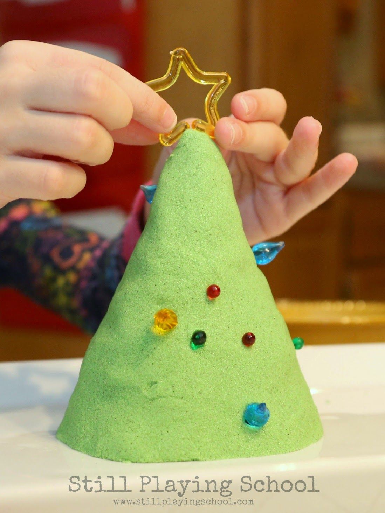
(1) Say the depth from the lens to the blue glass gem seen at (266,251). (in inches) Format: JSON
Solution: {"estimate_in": 13.5}
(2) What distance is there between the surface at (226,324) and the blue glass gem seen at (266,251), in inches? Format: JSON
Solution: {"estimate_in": 2.0}
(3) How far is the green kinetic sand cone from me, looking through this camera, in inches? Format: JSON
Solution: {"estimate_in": 11.8}
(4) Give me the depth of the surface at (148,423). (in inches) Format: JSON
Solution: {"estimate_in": 11.8}
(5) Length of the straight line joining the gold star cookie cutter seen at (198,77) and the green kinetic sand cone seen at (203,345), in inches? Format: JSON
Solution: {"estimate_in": 4.6}
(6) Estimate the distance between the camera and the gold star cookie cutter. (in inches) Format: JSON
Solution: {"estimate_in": 13.8}
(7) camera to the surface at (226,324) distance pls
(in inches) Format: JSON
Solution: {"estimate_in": 12.0}
